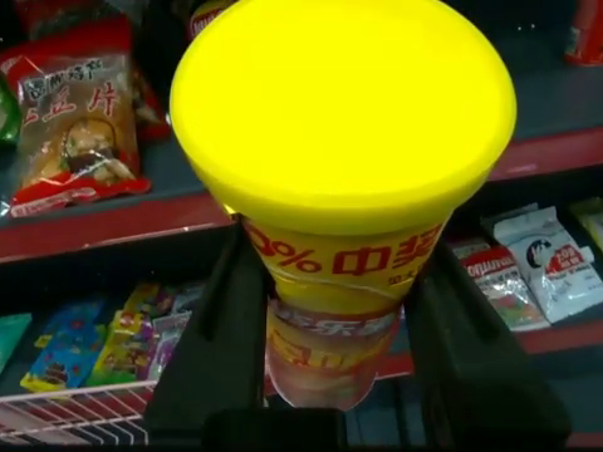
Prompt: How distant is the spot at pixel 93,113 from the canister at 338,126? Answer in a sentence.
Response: As the crow flies, the canister at 338,126 to the spot at pixel 93,113 is 0.52 m.

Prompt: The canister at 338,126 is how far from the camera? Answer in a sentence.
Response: The camera depth at the canister at 338,126 is 0.06 m.

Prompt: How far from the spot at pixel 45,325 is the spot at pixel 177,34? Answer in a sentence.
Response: Between the spot at pixel 177,34 and the spot at pixel 45,325, the distance is 0.73 m.

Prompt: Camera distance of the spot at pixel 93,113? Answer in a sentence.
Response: Measured from the camera, the spot at pixel 93,113 is 0.50 m away.

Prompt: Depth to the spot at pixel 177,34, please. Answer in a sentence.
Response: The camera sees the spot at pixel 177,34 at a depth of 0.62 m.

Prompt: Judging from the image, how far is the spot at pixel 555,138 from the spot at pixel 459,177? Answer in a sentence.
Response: distance from the spot at pixel 555,138 to the spot at pixel 459,177 is roughly 0.47 m

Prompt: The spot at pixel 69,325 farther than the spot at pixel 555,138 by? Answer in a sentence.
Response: Along the optical axis, the spot at pixel 69,325 is offset behind the spot at pixel 555,138 by 0.46 m.

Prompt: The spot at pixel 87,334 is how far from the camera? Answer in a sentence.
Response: The spot at pixel 87,334 appears at a camera distance of 0.88 m.

